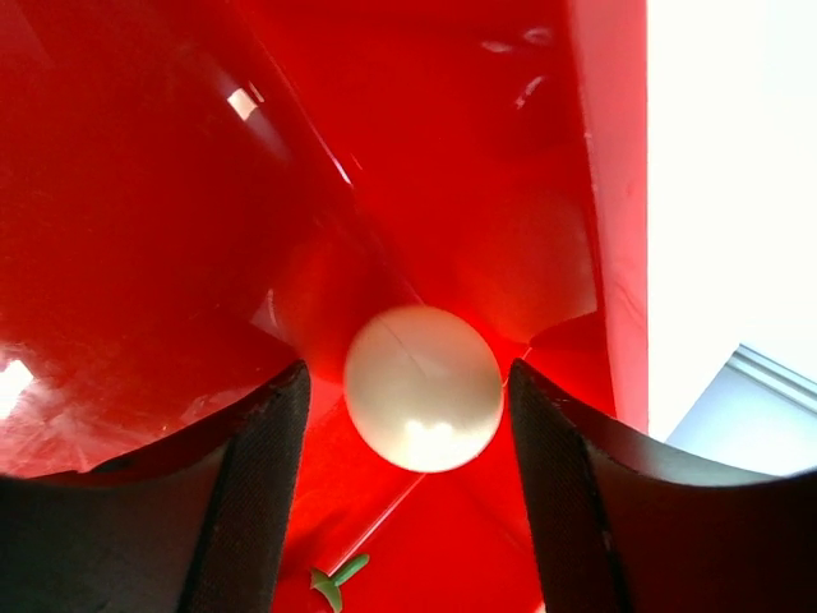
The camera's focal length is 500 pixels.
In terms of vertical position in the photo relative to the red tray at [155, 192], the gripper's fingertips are further down.
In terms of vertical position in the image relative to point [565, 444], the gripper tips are further up.
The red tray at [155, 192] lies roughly 8.2 centimetres from the fingertips.
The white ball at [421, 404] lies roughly 1.4 centimetres from the fingertips.
